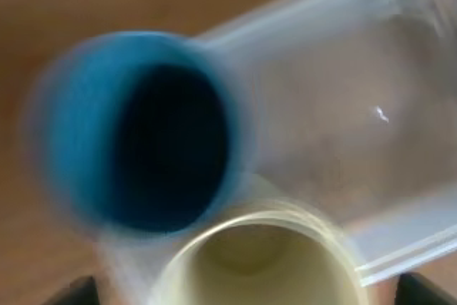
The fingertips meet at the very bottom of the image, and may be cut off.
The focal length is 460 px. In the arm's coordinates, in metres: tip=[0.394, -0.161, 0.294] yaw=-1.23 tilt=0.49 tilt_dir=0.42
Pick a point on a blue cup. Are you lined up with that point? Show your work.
Blue cup: at (135, 126)
Where the gripper would land: (261, 221)
Gap right in the image: about -0.077 m
Gap up in the image: about 0.043 m
Image right, in the arm's axes = (cos(yaw), sin(yaw)) = (cos(-1.23), sin(-1.23)) = (0.334, -0.942)
Image up, in the arm's axes = (-sin(yaw), cos(yaw)) = (0.942, 0.334)
Move = gap right * image right + gap up * image up = -0.077 * (0.334, -0.942) + 0.043 * (0.942, 0.334) = (0.015, 0.087) m
Goal = tip + move = (0.394, -0.161) + (0.015, 0.087) = (0.409, -0.074) m
Length of the move = sqrt(0.015^2 + 0.087^2) = 0.088 m
Lined up (within 0.02 m)? 0.088 >= 0.02, so no
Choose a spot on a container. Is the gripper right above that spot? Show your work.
Container: at (402, 76)
Where the gripper would land: (261, 221)
Gap right in the image: about 0.115 m
Gap up in the image: about 0.094 m
Image right, in the arm's axes = (cos(yaw), sin(yaw)) = (cos(-1.23), sin(-1.23)) = (0.334, -0.942)
Image up, in the arm's axes = (-sin(yaw), cos(yaw)) = (0.942, 0.334)
Move = gap right * image right + gap up * image up = 0.115 * (0.334, -0.942) + 0.094 * (0.942, 0.334) = (0.127, -0.077) m
Goal = tip + move = (0.394, -0.161) + (0.127, -0.077) = (0.521, -0.238) m
Length of the move = sqrt(0.127^2 + (-0.077)^2) = 0.149 m
Lined up (within 0.02 m)? 0.149 >= 0.02, so no
